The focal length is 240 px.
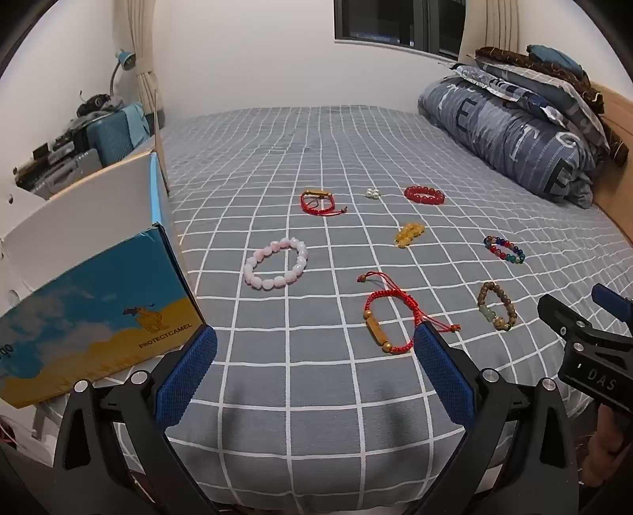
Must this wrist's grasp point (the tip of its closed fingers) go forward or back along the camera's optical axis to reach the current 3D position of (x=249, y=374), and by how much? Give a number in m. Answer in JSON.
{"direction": "forward", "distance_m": 0.037}

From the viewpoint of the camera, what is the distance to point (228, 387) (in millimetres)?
158

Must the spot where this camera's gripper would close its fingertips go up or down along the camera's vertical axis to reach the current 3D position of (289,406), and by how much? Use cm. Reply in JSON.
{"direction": "down", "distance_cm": 6.8}

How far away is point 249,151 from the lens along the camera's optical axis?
67.0cm

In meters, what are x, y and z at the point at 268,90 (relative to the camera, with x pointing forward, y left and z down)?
(1.010, 0.237, -0.863)

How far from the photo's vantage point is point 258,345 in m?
0.190

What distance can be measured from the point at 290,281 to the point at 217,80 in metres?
1.276

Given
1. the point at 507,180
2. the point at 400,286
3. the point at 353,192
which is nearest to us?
the point at 400,286

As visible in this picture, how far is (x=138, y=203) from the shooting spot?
11.15 inches

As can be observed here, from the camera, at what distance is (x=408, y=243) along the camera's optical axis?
0.962ft

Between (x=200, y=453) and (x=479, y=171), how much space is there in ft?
2.863

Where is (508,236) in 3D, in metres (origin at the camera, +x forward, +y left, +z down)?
(0.316, -0.330, -0.040)

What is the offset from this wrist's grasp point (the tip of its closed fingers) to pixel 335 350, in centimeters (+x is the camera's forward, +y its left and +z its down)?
(5.5, -1.7, 3.7)

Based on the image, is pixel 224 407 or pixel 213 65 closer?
pixel 224 407

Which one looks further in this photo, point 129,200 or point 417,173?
point 417,173

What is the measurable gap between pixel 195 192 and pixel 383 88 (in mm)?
1127

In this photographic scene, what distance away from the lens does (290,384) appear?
6.38 inches

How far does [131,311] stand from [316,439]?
0.518ft

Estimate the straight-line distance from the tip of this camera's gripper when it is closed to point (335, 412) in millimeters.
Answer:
74

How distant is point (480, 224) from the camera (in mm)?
338

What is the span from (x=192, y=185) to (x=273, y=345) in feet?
1.412

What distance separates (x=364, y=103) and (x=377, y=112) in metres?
0.129

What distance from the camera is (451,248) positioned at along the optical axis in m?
0.288

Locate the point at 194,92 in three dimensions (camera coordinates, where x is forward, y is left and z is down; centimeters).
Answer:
(96.3, 64.5, -90.2)

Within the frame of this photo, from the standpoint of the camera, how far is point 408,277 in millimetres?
250

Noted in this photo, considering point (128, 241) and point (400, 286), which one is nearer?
point (128, 241)

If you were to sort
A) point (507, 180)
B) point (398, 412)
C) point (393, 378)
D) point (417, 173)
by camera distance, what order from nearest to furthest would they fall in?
point (398, 412), point (393, 378), point (417, 173), point (507, 180)
